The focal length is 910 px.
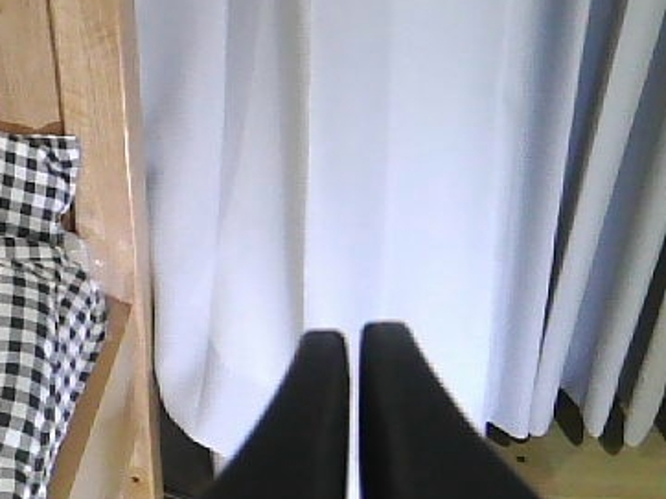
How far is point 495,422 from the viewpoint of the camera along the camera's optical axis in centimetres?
131.3

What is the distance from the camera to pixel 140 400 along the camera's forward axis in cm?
112.6

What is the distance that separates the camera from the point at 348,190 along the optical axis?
97.5 cm

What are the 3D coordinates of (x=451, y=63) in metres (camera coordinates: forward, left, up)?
(0.935, -0.124, 0.193)

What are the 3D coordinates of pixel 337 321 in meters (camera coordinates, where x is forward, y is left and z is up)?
(1.091, -0.006, -0.084)

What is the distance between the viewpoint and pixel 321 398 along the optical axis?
0.327 ft

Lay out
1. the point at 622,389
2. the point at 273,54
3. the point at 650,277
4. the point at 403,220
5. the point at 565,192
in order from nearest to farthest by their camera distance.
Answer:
the point at 273,54 → the point at 403,220 → the point at 565,192 → the point at 650,277 → the point at 622,389

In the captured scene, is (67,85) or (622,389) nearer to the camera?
(67,85)

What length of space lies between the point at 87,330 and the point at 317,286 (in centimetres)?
27.4

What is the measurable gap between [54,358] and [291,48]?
0.364 m

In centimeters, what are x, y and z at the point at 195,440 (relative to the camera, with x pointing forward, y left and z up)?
(127.2, 18.5, -25.7)

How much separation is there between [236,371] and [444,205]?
1.215ft

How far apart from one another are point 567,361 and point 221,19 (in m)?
0.741

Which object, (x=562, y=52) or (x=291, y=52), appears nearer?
(x=291, y=52)

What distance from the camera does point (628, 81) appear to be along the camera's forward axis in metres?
1.049

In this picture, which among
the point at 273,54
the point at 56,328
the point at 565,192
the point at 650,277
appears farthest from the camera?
the point at 650,277

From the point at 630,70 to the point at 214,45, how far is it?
478 millimetres

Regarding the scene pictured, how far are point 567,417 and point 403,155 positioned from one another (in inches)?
25.32

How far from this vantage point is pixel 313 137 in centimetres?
92.1

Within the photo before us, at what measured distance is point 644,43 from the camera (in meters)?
1.024

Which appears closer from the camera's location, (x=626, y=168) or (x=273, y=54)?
(x=273, y=54)

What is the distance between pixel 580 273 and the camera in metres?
1.199

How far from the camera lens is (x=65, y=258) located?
882 mm
